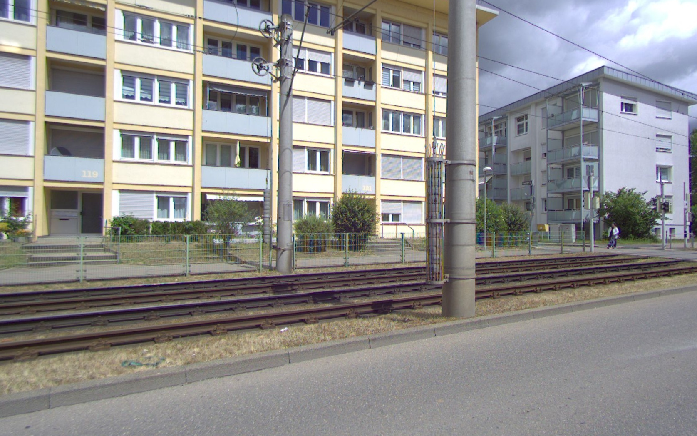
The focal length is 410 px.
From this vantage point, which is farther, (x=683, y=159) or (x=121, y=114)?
(x=683, y=159)

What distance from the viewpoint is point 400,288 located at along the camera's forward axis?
9.64 m

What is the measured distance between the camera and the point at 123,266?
480 inches

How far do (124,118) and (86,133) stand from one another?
1.95 meters

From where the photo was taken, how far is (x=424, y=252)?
6.12 m

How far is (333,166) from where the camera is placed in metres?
22.9

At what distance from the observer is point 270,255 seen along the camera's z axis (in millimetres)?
15654

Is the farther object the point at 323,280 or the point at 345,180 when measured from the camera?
the point at 345,180

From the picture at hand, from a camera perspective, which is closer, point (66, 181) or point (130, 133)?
point (66, 181)

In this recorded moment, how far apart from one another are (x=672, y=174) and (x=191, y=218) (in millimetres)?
41658

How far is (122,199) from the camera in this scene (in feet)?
60.1

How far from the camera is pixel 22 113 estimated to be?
54.5 feet

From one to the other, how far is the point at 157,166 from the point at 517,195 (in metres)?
37.0

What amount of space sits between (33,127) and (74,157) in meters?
1.80

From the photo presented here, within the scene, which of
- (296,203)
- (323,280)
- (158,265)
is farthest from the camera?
(296,203)

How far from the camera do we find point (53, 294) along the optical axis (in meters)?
8.59

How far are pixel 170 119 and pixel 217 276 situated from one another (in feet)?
38.3

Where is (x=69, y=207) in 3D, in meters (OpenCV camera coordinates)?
(-12.61, -0.46, 18.23)

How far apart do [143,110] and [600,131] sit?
35.2 meters

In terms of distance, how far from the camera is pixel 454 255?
20.6ft

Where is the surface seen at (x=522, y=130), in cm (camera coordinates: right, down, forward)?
(1845, -892, 4388)

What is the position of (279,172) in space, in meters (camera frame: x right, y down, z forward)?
(-2.16, -1.37, 12.65)

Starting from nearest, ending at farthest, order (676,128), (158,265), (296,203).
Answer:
(158,265), (296,203), (676,128)
